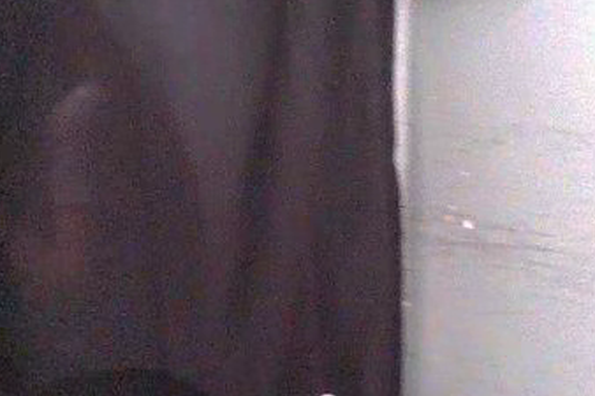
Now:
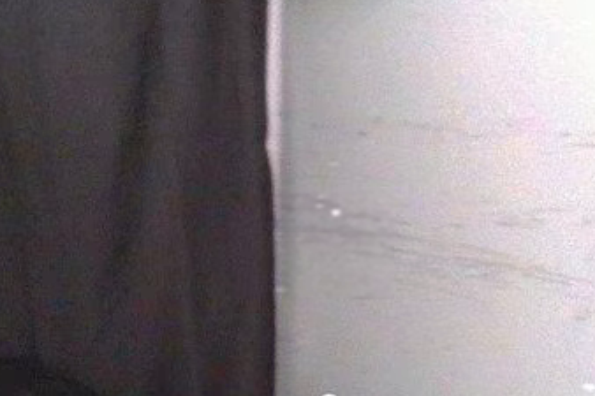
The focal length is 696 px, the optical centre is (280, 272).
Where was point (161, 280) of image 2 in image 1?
[286, 293]
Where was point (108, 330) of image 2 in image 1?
[234, 342]
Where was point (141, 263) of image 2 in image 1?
[267, 276]
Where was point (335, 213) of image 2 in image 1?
[467, 225]
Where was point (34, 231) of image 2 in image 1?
[164, 245]
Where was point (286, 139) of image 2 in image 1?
[414, 149]
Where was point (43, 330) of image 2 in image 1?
[172, 342]
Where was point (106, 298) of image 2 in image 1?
[233, 311]
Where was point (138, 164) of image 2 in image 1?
[265, 177]
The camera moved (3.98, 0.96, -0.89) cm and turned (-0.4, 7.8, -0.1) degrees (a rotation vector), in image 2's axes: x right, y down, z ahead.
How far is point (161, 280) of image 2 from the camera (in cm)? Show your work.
Same point in image 1: (286, 293)
Lens distortion: small
Corrected for the turn = (286, 293) rotated by (0.4, -7.8, 0.1) degrees = (191, 288)
Shift in x = 191 − 161 = 30 px
Pixels from centre = 191 − 280 = -89 px
Depth = (focal length × move right − pixels from centre × move ahead) / shift = (696 × 3.98 − (-89) × (-0.89)) / 30 = (2770.08 − 79.21) / 30 = 2690.87 / 30 = 89.7 cm
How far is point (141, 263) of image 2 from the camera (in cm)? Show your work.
Same point in image 1: (267, 276)
Lens distortion: small
Corrected for the turn = (267, 276) rotated by (0.4, -7.8, 0.1) degrees = (171, 271)
Shift in x = 171 − 141 = 30 px
Pixels from centre = 171 − 280 = -109 px
Depth = (focal length × move right − pixels from centre × move ahead) / shift = (696 × 3.98 − (-109) × (-0.89)) / 30 = (2770.08 − 97.01) / 30 = 2673.07 / 30 = 89.1 cm
